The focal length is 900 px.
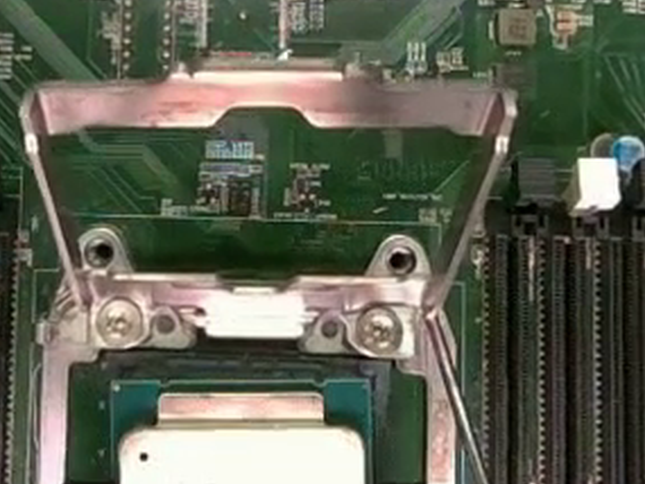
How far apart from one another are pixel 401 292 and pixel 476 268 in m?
0.014

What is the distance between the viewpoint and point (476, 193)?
0.173 m

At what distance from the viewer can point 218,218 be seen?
0.553 feet

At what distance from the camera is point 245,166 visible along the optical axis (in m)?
0.169

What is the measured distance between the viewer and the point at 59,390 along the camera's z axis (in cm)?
16.4

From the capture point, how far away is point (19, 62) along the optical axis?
0.164 m

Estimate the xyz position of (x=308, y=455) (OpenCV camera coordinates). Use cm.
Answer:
(-0.3, 3.5, 15.3)

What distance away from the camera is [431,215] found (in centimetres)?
17.3

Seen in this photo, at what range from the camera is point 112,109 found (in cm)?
16.2

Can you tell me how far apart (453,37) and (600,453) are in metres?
0.080

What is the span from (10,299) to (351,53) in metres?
0.079

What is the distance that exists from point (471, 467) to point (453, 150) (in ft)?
0.189

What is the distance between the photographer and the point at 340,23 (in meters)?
0.170

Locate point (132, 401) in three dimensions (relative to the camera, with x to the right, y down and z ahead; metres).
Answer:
(-0.033, 0.027, 0.155)

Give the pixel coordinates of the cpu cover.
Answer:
(270, 102)
